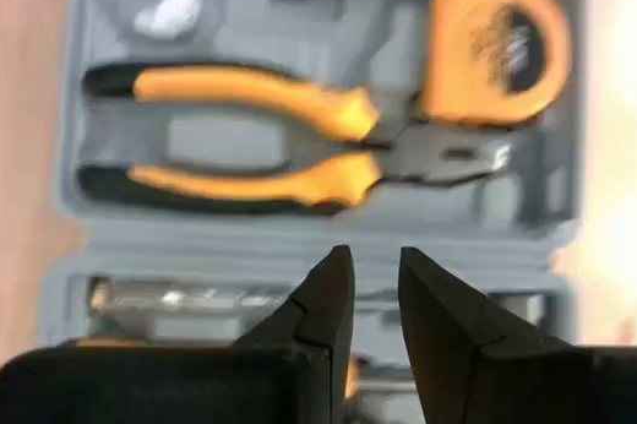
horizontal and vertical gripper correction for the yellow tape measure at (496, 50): right by 48 mm, up by 57 mm
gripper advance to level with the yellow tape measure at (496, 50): 75 mm
